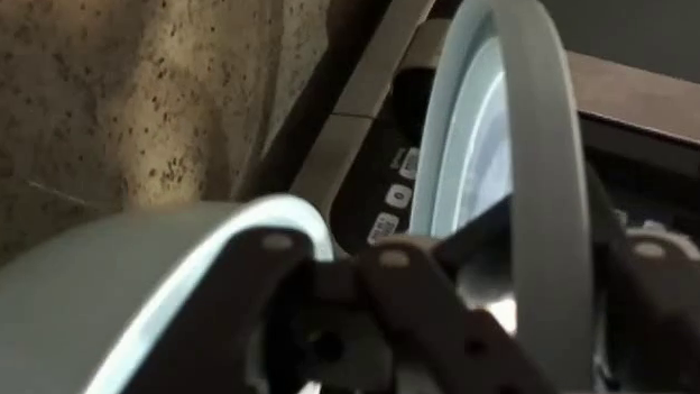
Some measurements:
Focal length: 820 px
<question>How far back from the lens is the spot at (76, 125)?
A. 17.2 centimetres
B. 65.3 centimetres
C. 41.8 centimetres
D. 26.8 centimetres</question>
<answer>D.</answer>
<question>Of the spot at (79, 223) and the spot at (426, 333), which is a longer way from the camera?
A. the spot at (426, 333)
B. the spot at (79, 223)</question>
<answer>B.</answer>
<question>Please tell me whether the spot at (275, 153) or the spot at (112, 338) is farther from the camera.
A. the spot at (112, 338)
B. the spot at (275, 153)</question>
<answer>B.</answer>
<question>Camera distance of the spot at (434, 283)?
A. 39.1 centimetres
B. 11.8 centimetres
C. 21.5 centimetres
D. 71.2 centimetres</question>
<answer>B.</answer>
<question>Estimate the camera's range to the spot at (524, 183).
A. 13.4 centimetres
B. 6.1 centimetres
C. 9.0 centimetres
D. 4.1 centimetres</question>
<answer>A.</answer>
